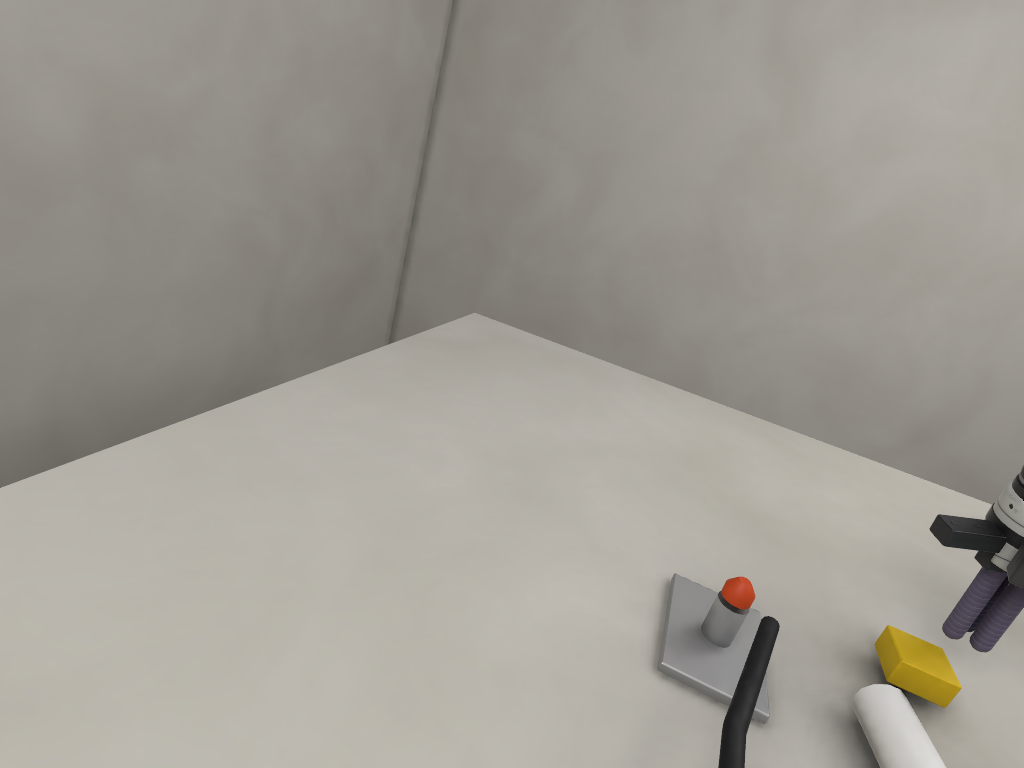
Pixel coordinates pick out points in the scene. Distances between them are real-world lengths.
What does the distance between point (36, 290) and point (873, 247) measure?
88.93 inches

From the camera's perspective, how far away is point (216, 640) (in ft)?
1.25

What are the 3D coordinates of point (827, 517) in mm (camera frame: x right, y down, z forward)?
(462, 195, 803)

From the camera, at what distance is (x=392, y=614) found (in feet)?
1.45

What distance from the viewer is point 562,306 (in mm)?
2208

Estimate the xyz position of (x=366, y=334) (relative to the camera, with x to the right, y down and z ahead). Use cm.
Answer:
(-62.2, -21.1, 234.5)

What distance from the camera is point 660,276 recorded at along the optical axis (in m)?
2.04

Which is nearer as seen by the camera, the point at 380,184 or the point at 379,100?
the point at 379,100

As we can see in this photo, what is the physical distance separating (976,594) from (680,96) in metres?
1.80

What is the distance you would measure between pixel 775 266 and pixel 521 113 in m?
1.08

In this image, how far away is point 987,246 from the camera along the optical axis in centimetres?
168.2

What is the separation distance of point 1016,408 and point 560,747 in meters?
2.12

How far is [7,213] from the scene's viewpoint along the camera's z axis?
1024mm

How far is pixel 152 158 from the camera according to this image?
1.23 m

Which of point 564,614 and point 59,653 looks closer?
point 59,653

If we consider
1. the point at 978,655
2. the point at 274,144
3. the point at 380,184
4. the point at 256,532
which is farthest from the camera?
the point at 380,184

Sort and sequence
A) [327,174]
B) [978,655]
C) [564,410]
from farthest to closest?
[327,174]
[564,410]
[978,655]

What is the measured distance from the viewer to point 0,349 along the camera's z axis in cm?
109.6

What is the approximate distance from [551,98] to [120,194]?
143.5 centimetres

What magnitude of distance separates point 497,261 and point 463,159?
419mm

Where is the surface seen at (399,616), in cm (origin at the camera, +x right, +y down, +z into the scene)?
(-9.0, 18.7, 44.1)

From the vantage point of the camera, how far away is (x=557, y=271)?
217.7 cm

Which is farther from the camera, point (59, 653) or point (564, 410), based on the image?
point (564, 410)
